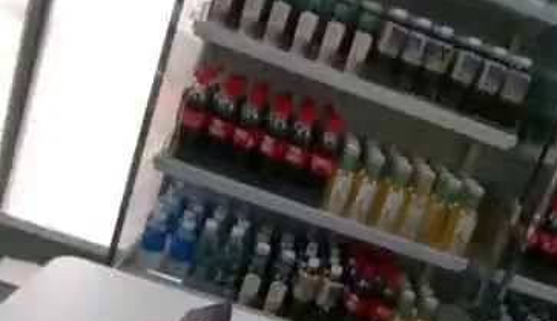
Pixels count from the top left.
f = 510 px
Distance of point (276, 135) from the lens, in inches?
52.3 in
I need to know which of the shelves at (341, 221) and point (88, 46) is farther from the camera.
point (88, 46)
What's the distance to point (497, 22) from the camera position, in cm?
149.0 cm
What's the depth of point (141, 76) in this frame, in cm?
192.3 cm
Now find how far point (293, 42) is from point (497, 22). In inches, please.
25.5 in
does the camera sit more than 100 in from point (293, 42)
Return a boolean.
false
